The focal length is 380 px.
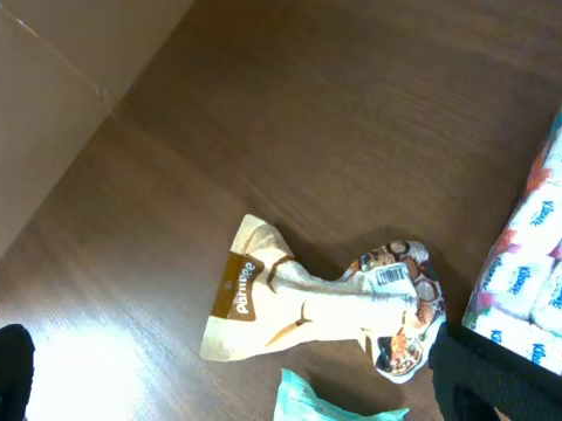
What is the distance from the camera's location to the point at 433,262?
1.234 feet

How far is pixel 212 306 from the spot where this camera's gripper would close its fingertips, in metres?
0.308

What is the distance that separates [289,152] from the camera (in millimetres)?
453

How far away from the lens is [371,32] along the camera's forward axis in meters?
0.473

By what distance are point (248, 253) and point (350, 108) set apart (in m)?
0.206

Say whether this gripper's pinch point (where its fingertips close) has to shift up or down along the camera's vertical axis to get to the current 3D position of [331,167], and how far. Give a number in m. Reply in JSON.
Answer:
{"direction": "up", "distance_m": 0.082}

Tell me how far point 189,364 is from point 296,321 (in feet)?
0.448

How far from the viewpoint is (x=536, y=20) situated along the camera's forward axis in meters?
0.421

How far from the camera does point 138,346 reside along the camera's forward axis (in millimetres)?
432

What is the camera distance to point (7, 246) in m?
0.532

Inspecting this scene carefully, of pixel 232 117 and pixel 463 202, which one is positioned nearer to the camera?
pixel 463 202

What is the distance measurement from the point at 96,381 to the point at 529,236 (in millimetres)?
467

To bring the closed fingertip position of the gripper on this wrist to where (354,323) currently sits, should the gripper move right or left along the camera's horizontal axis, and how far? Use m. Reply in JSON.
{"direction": "right", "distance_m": 0.074}

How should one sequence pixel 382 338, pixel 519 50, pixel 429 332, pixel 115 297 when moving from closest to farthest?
pixel 429 332, pixel 382 338, pixel 519 50, pixel 115 297

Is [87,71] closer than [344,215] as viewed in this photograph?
No

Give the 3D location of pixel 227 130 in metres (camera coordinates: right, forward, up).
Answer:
(-0.070, 0.486, 0.103)

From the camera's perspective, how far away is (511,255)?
0.993ft

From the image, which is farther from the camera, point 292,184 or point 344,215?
point 292,184

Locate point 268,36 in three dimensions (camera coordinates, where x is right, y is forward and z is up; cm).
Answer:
(-1.8, 51.5, 23.6)

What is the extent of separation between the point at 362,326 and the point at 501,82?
28.9cm

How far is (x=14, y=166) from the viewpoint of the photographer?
1.573ft

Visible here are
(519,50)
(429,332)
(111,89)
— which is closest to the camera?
(429,332)

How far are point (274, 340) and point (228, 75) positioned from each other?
0.348 meters

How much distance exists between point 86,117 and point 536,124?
55.2 cm

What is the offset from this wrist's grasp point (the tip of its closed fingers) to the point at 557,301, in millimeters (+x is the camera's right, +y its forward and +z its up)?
(202, 186, -29)

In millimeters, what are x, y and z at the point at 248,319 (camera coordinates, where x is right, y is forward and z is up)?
(-32, 371, -107)

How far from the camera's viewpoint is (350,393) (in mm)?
361
